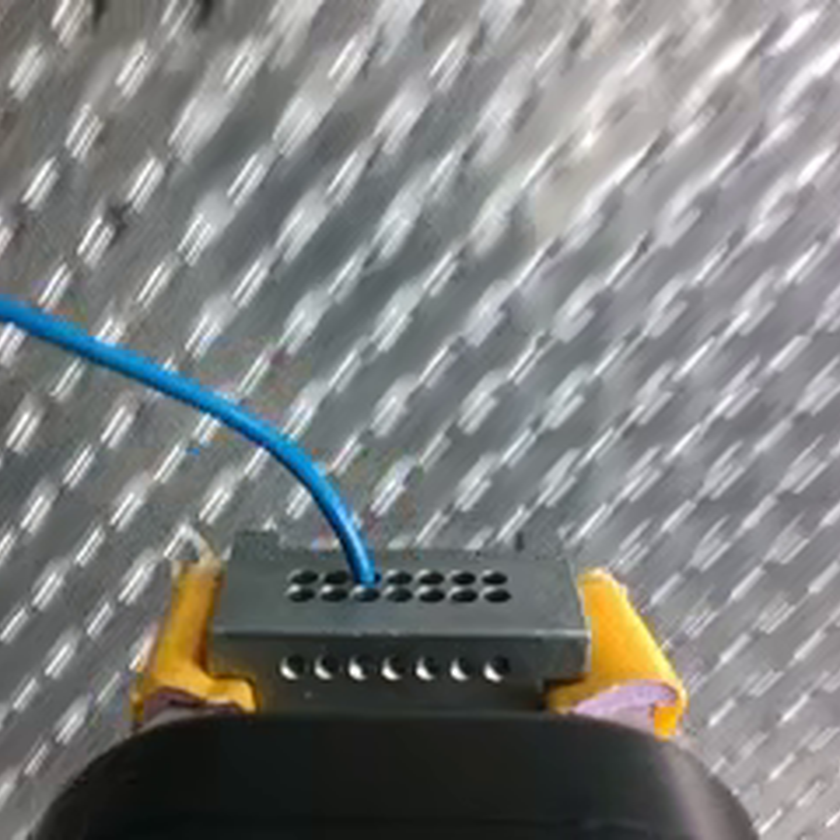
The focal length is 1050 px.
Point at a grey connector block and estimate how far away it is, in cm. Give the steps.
Location: (446, 638)
Opposite edges: (211, 621), (582, 621)
Apparent size = 582 - 211 = 371 px
True size: about 4.5 cm
Depth = focal length * true size / apparent size = 1050 * 4.5 / 371 = 12.7 cm
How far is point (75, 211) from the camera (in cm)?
21.2
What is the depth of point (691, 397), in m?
0.242
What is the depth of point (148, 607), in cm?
25.4
